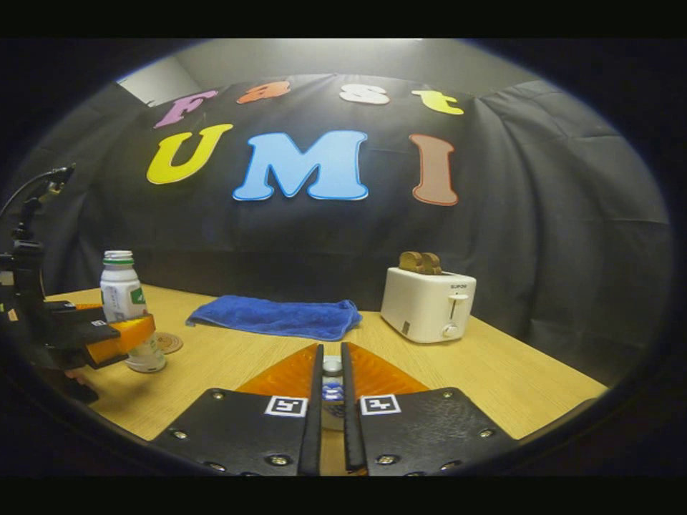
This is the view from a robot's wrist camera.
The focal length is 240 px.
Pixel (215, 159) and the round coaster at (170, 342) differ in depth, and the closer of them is the round coaster at (170, 342).
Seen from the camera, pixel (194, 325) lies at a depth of thirty-five centimetres.
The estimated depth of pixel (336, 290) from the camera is fifty-eight centimetres.
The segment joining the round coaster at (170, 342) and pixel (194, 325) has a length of ten centimetres.
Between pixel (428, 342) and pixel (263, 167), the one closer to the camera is pixel (428, 342).
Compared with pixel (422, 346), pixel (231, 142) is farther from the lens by eighteen centimetres.
